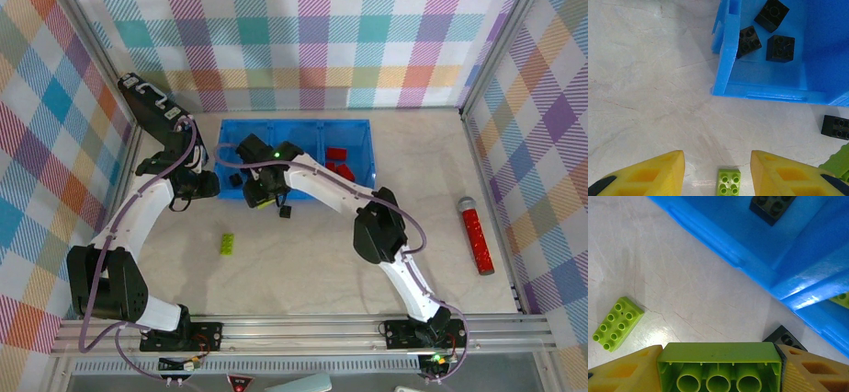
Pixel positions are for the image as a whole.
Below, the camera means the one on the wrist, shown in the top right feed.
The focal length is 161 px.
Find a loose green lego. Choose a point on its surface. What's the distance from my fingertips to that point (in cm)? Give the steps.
Where the fingertips would meet: at (717, 159), depth: about 9.3 cm
Loose green lego: at (729, 182), depth: about 22.3 cm
Forward = object depth - fingertip depth = 22.3 - 9.3 = 13.0 cm
Right of the fingertips: about 1.8 cm
Down from the fingertips: about 8.2 cm
Distance = sqrt(forward^2 + right^2 + down^2) = sqrt(13.0^2 + 1.8^2 + 8.2^2) = 15.5 cm
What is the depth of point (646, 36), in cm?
21.5
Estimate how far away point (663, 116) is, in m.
0.220
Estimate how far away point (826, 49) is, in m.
0.200
